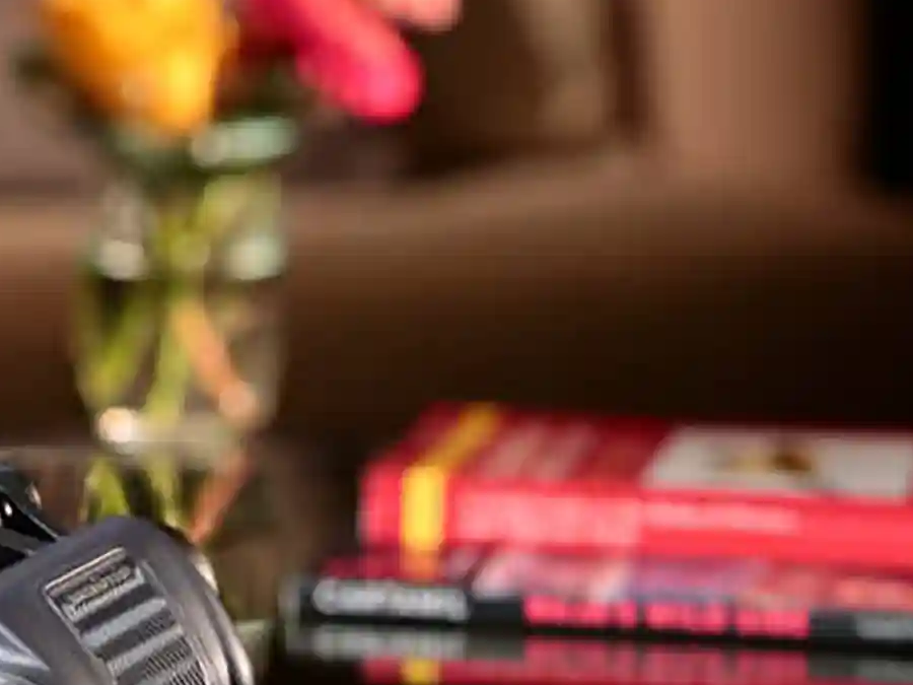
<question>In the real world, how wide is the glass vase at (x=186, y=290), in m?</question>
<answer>I'd say 0.07 m.</answer>
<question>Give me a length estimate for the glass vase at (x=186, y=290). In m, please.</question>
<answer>Roughly 0.11 m at its longest.</answer>
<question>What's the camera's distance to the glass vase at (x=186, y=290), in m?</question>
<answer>I'd say 1.31 m.</answer>
